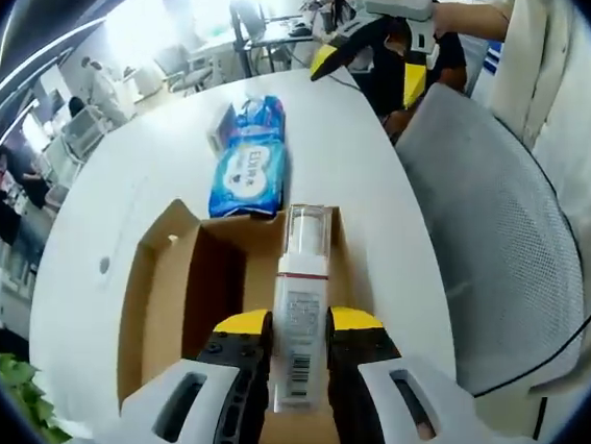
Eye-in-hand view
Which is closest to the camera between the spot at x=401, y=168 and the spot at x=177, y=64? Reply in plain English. The spot at x=401, y=168 sits closer.
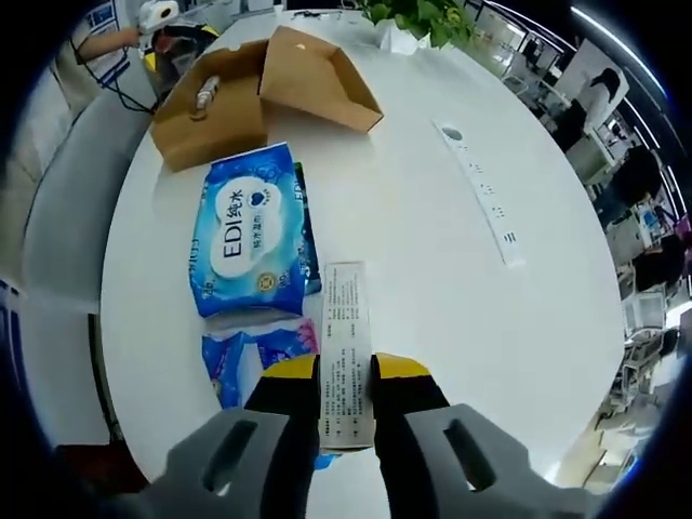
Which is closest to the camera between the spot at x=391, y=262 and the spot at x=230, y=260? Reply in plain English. The spot at x=230, y=260 sits closer.
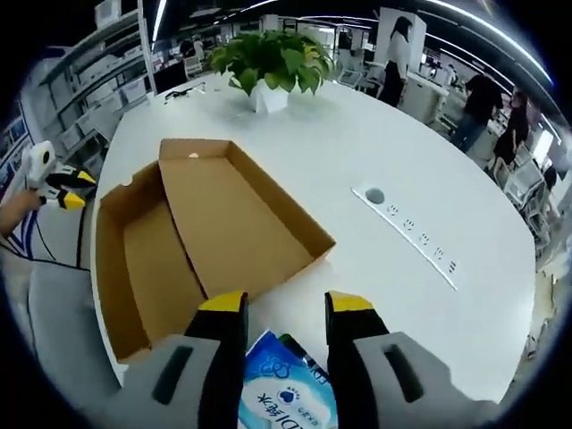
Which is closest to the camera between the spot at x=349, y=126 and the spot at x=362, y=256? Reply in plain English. The spot at x=362, y=256 sits closer.
